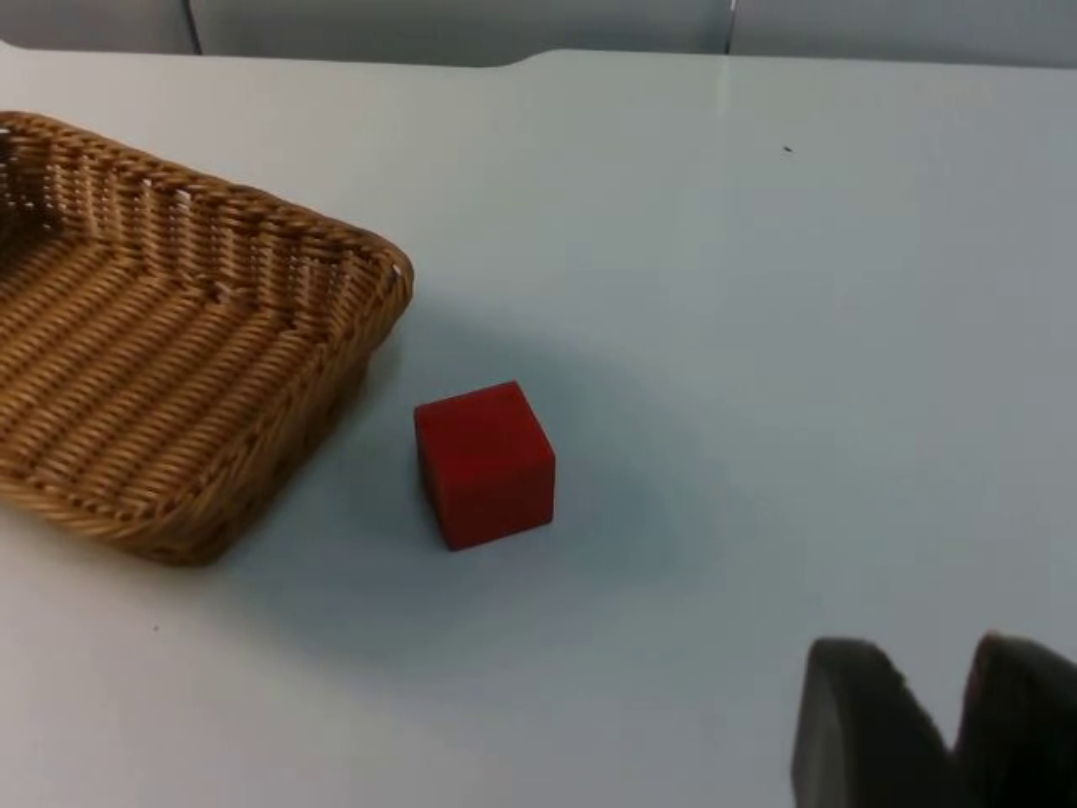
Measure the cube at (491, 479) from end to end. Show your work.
True size ≈ 6.7 cm
Endpoints: (468, 392), (506, 535)
Apparent size = sqrt((506 - 468)^2 + (535 - 392)^2) = 148 px
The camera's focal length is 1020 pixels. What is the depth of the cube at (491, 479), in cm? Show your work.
Depth = focal length * true size / apparent size = 1020 * 6.7 / 148 = 46.2 cm
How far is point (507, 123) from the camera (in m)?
0.699
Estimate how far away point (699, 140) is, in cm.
68.5
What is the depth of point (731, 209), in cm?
63.4
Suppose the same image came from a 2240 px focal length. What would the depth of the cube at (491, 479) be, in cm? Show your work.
Depth = focal length * true size / apparent size = 2240 * 6.7 / 148 = 101.4 cm
